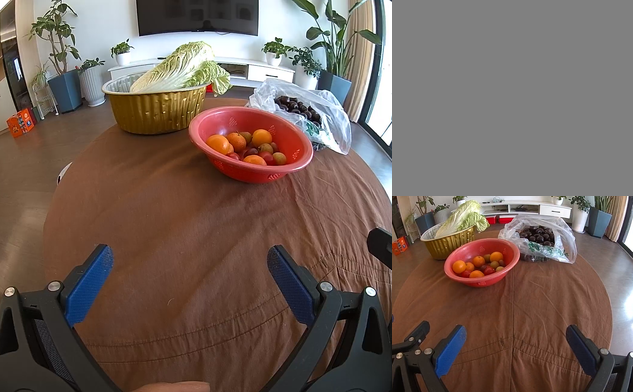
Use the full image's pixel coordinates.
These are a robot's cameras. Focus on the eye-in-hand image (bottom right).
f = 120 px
distance from camera to the table at 535,311 (cm) = 24
the spot at 598,354 distance from lens (cm) = 6
closest between the spot at 451,204 and the spot at 474,332 = spot at 474,332
the spot at 451,265 minus the spot at 436,340 depth (cm) = 8
Euclidean the spot at 436,340–the table at 535,311 (cm) = 22
